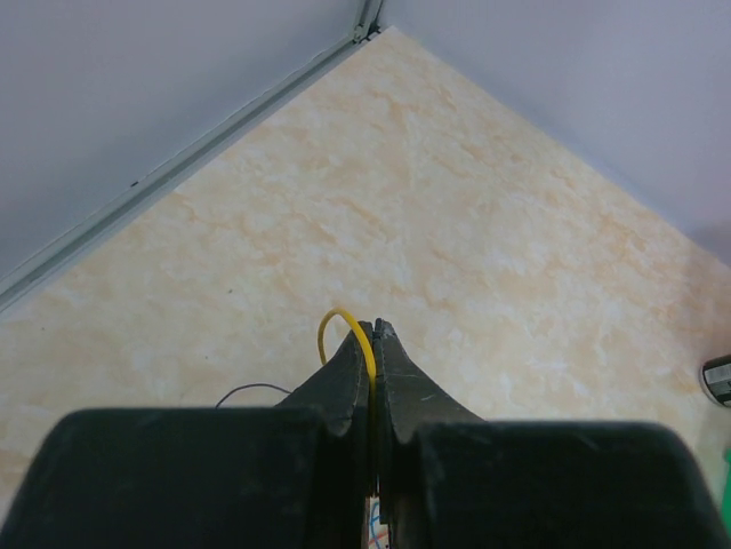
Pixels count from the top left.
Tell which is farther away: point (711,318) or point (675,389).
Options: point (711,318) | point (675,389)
point (711,318)
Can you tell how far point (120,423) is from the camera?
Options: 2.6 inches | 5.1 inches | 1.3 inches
1.3 inches
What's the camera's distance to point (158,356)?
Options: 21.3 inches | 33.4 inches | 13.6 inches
13.6 inches
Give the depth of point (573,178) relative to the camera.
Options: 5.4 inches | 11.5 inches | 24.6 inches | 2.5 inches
24.6 inches
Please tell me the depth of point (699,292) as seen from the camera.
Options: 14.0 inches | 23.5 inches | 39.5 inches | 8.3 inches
23.5 inches
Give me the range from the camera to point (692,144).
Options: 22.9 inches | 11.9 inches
22.9 inches
